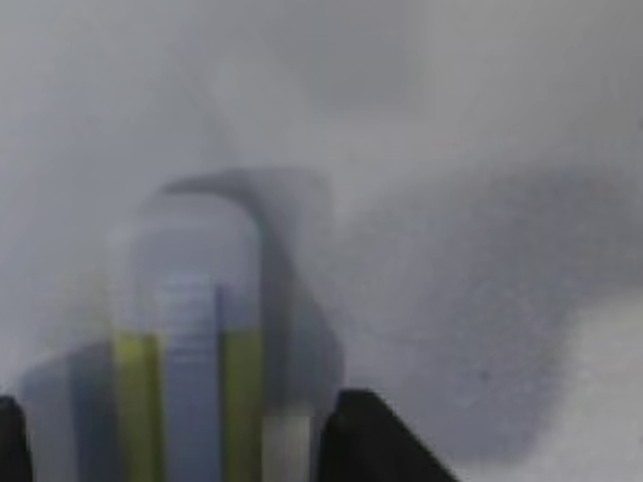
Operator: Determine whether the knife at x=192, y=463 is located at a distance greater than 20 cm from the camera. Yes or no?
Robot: No.
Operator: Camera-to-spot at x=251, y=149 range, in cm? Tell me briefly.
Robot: Roughly 11.3 cm.
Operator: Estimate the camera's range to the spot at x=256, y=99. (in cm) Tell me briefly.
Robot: It's 11.2 cm away.
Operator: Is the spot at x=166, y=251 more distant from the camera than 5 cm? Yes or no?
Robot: Yes.
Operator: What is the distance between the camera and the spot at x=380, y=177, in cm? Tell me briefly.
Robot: About 11.6 cm from the camera.
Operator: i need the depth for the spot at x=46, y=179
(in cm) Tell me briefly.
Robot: Close to 11.2 cm.
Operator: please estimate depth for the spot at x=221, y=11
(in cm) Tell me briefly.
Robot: Estimated at 10.9 cm.
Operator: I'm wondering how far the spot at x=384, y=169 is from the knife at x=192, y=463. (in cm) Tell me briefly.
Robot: 3.7 cm or so.
